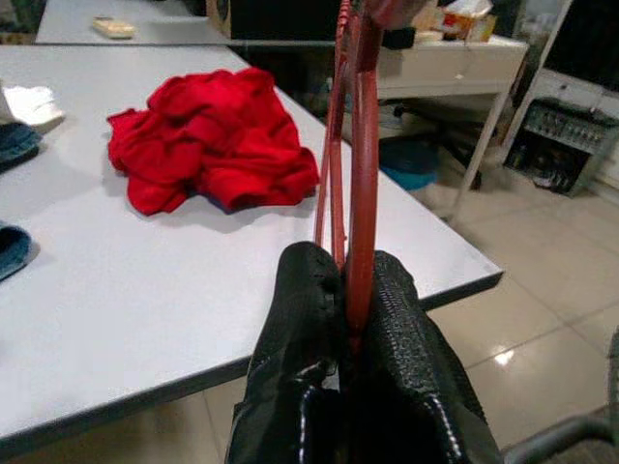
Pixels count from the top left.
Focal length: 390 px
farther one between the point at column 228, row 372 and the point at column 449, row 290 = point at column 449, row 290
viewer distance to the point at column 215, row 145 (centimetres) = 30.9
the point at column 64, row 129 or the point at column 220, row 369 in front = point at column 220, row 369
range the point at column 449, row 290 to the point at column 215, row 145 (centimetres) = 20.8
